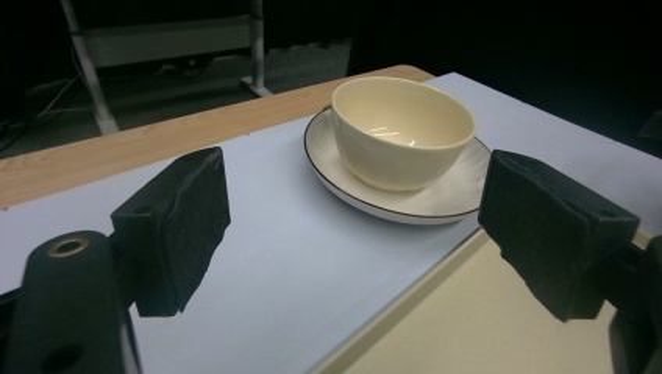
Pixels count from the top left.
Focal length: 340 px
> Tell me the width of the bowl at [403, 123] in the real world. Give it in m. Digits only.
0.111
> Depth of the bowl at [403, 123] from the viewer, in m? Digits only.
0.343
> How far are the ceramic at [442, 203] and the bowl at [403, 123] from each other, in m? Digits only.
0.094
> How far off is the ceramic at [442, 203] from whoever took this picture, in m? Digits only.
0.297
